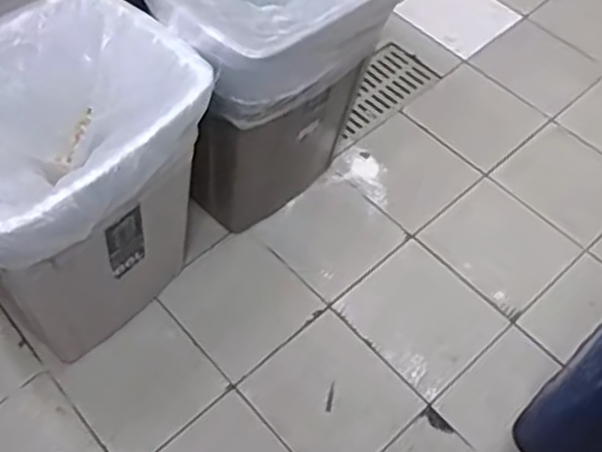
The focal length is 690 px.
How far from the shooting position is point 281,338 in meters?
1.639

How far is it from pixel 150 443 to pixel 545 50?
1.665 m

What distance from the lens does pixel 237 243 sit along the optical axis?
1.735m

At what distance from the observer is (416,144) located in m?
2.014

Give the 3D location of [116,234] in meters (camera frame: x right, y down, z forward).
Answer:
(-0.341, 0.018, 1.240)

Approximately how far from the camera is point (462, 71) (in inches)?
85.96

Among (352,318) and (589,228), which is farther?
(589,228)

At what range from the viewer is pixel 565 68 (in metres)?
2.223

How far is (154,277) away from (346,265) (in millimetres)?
477

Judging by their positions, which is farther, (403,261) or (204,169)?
(403,261)

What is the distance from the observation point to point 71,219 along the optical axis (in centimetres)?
101.5

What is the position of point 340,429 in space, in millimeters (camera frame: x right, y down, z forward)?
(77, 441, 1569)

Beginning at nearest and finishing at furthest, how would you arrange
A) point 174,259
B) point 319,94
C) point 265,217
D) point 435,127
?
point 319,94 < point 174,259 < point 265,217 < point 435,127

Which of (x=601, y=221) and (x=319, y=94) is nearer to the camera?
(x=319, y=94)

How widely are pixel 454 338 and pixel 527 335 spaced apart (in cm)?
16.2

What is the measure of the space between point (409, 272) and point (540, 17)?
1.064 meters

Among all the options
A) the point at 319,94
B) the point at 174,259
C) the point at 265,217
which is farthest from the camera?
the point at 265,217

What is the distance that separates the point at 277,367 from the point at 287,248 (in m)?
0.309

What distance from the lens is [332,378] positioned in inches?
63.56

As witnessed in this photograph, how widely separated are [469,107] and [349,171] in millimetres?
461

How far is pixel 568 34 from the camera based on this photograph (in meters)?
2.302

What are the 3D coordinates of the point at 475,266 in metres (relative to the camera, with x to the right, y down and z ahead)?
(0.425, 0.099, 1.843)

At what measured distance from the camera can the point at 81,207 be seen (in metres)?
1.011
